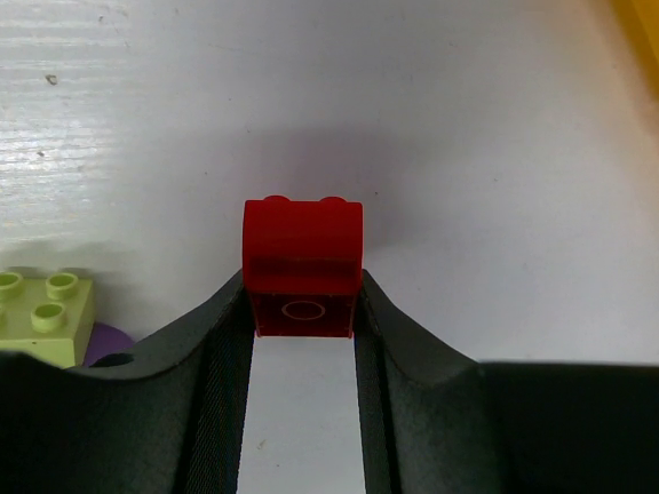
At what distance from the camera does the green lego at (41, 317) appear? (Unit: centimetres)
13.1 centimetres
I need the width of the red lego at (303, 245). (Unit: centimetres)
3.1 centimetres
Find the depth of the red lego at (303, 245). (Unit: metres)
0.114 metres
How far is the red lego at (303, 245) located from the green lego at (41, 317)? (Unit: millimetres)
83 millimetres
